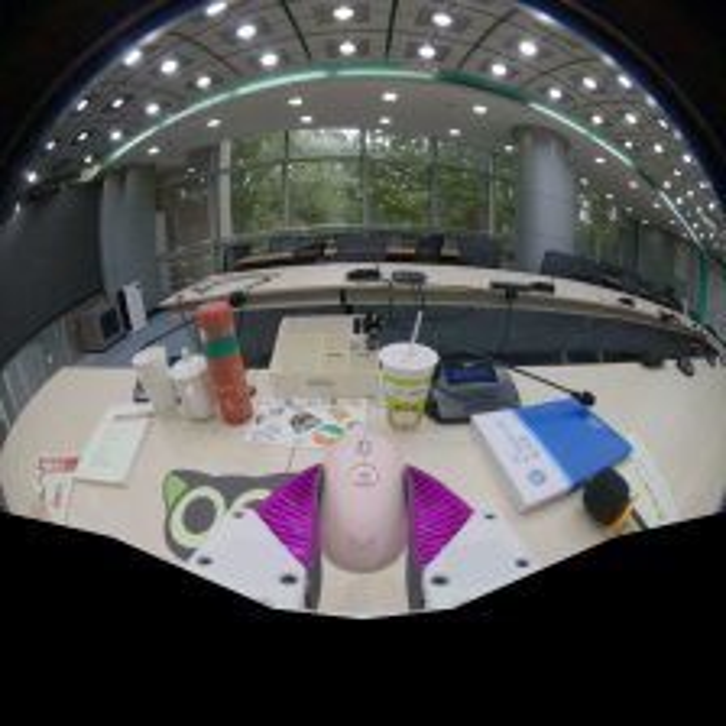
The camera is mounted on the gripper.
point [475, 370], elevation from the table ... 0.055 m.
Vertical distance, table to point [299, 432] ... 0.000 m.
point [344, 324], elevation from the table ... 0.111 m.
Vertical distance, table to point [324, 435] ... 0.000 m.
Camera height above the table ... 0.325 m.
